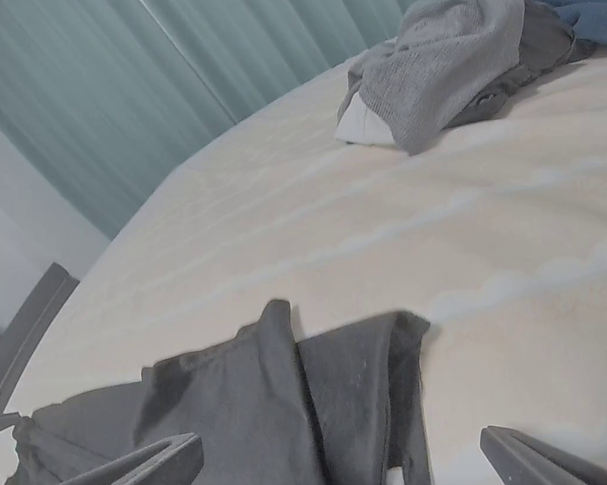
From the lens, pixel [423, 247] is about 17.9 cm away.
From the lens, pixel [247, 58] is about 143.5 cm away.
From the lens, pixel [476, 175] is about 19.6 cm away.
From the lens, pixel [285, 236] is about 28.9 cm away.
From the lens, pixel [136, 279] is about 53.9 cm away.
